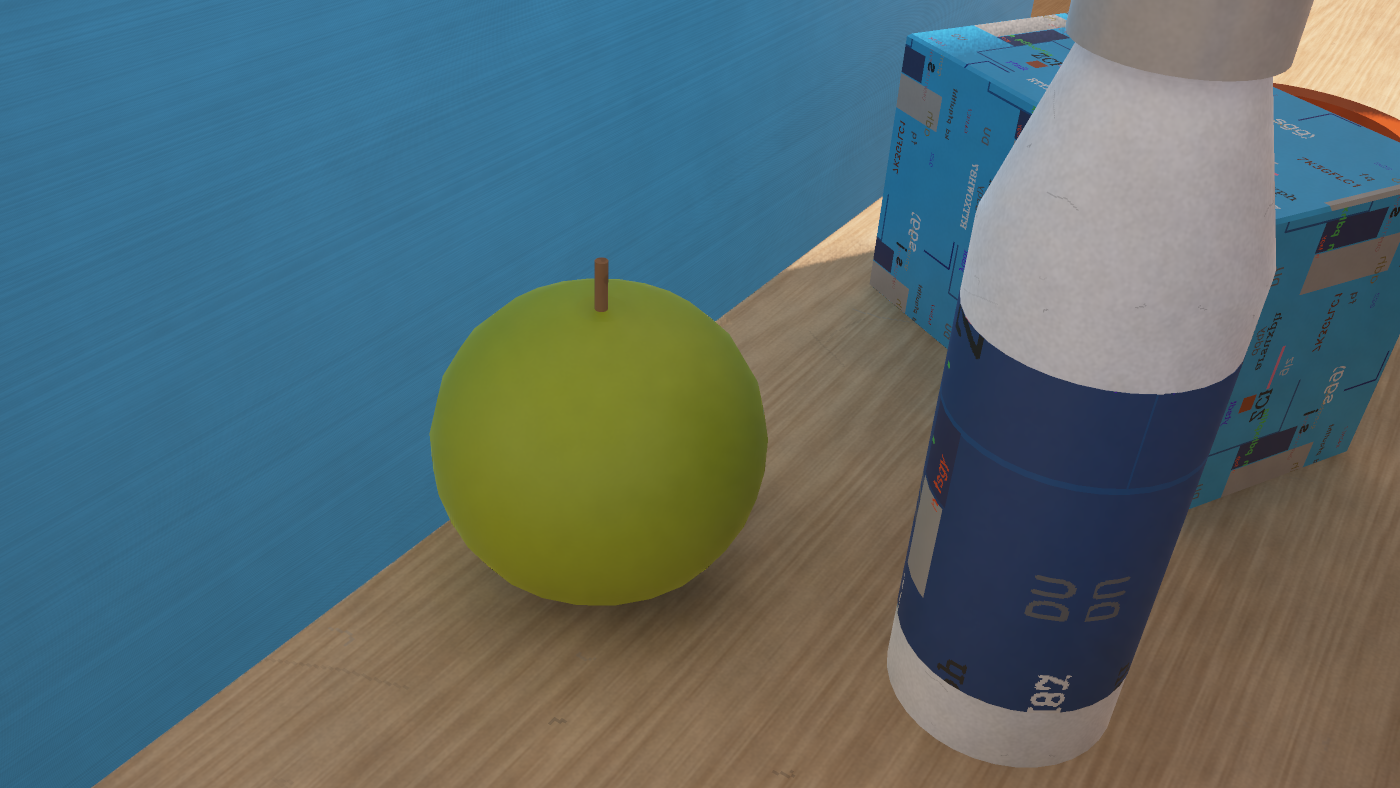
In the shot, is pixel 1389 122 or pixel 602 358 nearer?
pixel 602 358

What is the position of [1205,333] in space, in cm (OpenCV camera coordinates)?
(7.0, -0.8, 16.9)

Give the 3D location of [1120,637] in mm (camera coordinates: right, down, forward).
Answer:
(71, 41, 206)

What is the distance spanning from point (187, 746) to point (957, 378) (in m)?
0.149

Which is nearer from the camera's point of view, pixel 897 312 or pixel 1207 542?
pixel 1207 542

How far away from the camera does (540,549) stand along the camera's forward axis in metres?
0.218

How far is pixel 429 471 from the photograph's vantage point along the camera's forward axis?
2.642 feet

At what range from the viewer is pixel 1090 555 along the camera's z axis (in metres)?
0.191

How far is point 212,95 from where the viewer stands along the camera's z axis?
56.2 centimetres

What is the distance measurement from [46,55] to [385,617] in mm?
366

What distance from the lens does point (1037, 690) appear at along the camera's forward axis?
20.9 centimetres

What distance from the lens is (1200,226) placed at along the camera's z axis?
162 millimetres

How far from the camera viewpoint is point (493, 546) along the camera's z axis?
0.223 m

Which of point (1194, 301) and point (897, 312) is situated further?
point (897, 312)

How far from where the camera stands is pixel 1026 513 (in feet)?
0.623
